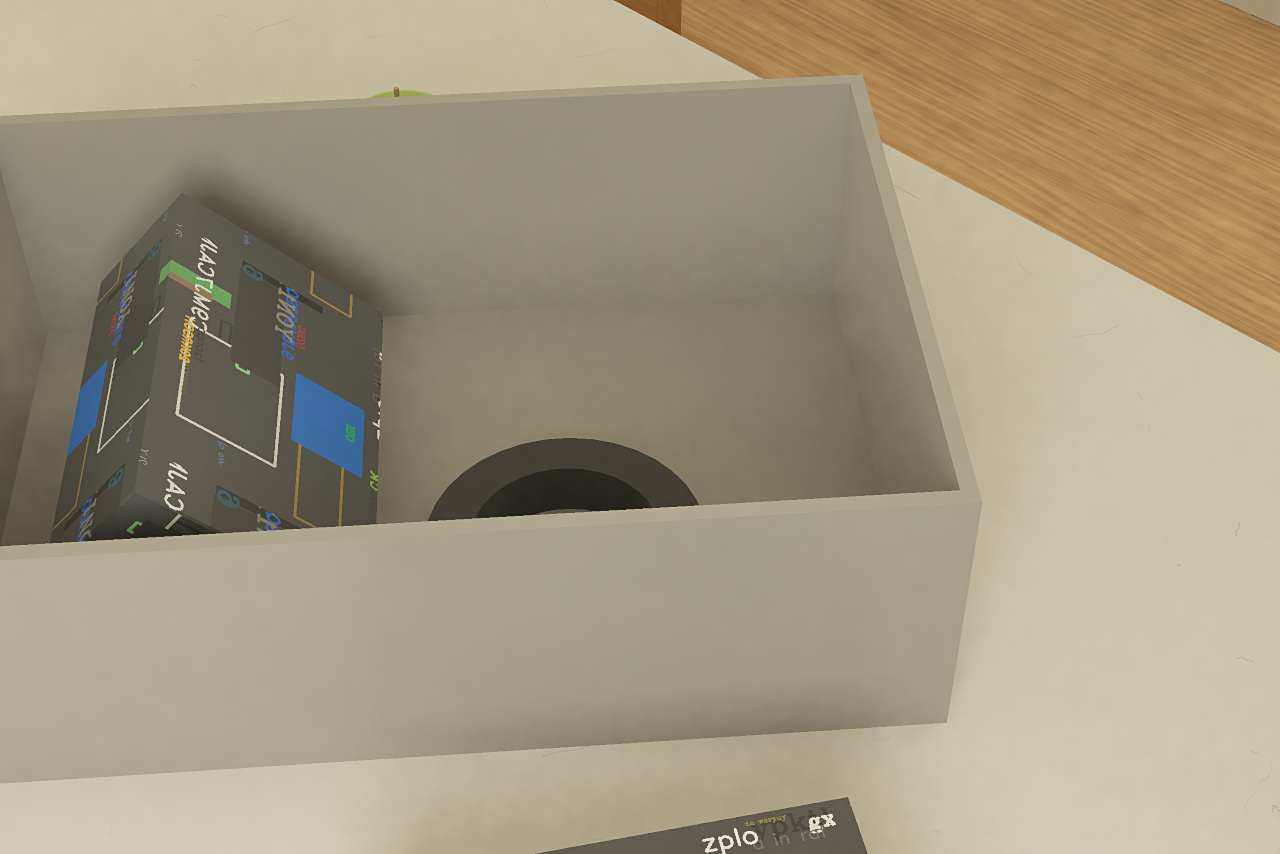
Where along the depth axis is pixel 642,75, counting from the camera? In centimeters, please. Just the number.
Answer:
106.5
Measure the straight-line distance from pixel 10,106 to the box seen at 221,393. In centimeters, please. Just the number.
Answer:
39.2
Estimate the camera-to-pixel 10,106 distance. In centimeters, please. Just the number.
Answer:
104.8
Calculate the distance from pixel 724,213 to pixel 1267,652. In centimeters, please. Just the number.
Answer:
30.3
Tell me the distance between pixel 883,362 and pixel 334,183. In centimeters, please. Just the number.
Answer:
25.5
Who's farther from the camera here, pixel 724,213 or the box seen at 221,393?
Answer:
pixel 724,213
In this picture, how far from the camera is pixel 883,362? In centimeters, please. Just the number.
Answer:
80.2
